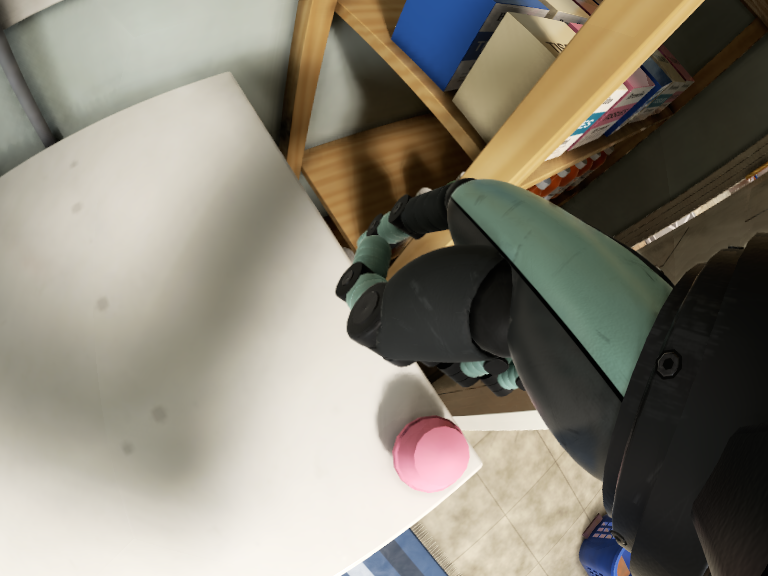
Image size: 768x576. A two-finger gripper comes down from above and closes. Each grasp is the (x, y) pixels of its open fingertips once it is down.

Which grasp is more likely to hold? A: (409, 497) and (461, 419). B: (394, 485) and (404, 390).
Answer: A

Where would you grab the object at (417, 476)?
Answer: [[414, 503], [436, 402]]

